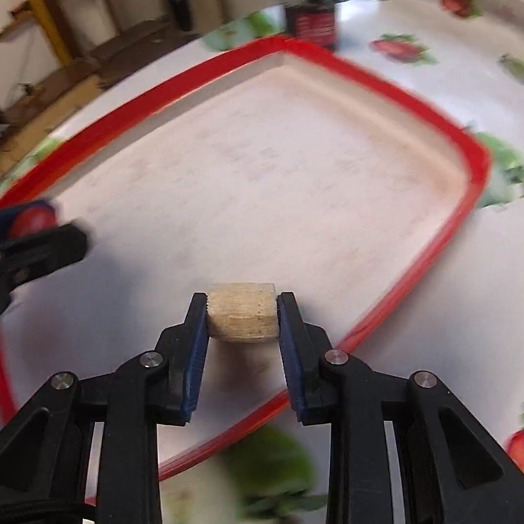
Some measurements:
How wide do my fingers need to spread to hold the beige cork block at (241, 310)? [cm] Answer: roughly 2.5 centimetres
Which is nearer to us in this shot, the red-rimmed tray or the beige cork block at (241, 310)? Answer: the beige cork block
